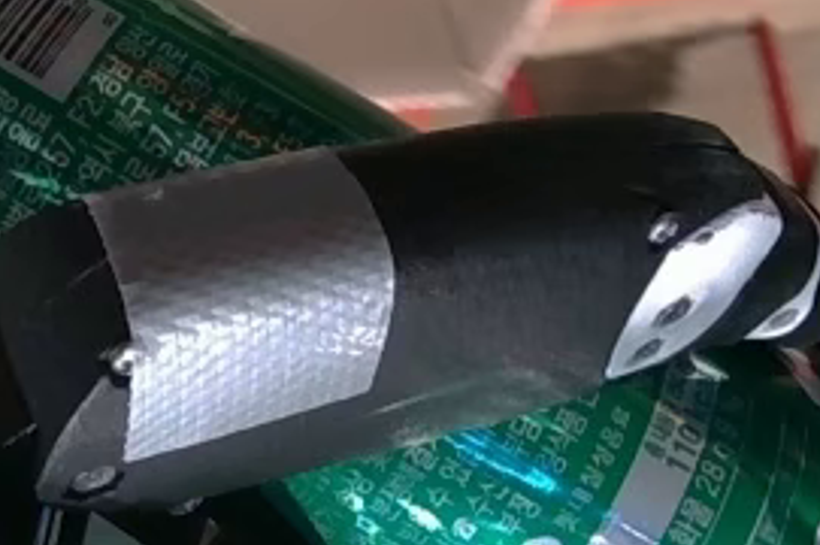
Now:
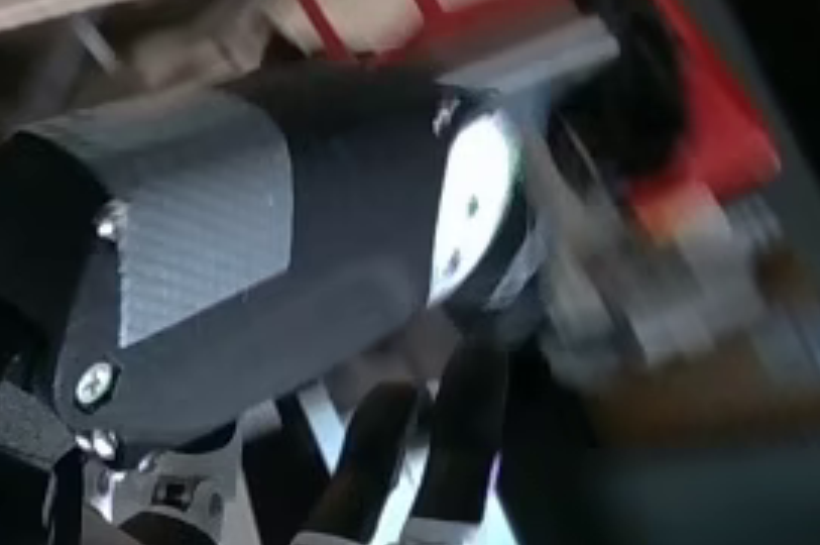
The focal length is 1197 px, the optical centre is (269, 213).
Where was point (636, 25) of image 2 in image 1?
out of view
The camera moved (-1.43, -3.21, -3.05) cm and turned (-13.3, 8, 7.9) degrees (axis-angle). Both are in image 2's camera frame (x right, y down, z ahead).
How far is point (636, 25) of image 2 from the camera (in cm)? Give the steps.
Same point in image 1: out of view, so can't triangulate
Depth: about 203.6 cm
